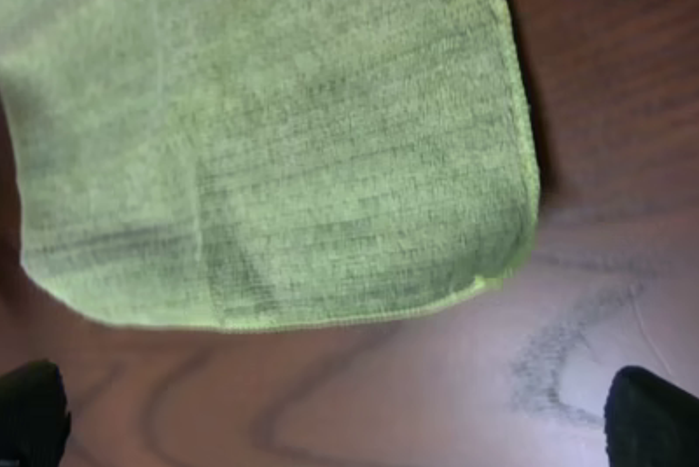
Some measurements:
**Question:** Work out how much the end effector should move sideways and vertically to point at the green cloth @ (256, 58). Tell me briefly.
**Answer:** Adjust 1.2 in left and 1.1 in up.

**Question:** Distance the end effector must still advance to draw even with the green cloth @ (256, 58)? Tell me briefly.
**Answer:** Close to 6.4 in.

